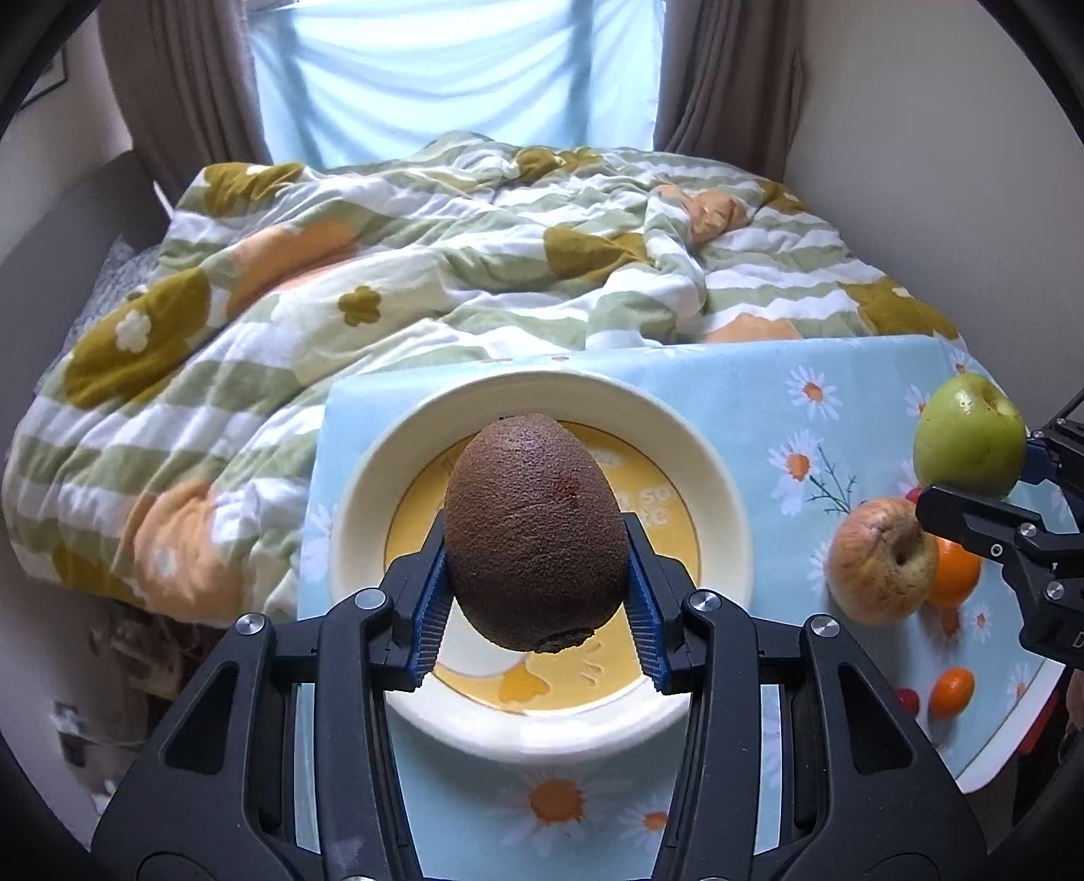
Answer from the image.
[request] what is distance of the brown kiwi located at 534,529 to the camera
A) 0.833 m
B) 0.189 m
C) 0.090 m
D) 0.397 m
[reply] C
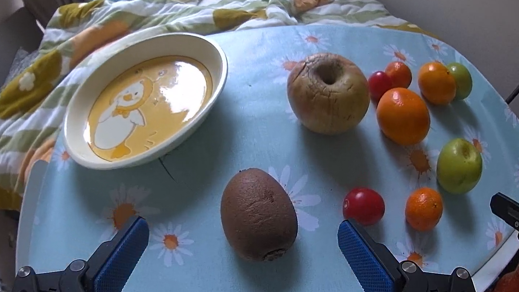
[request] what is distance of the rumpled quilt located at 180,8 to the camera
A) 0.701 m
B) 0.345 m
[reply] A
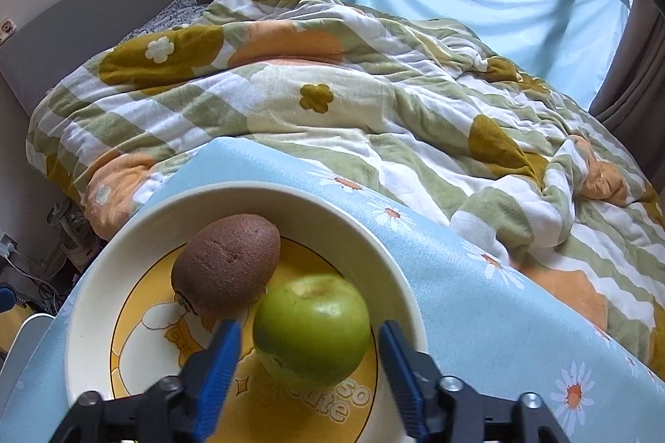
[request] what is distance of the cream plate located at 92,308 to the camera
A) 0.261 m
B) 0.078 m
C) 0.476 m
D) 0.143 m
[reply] D
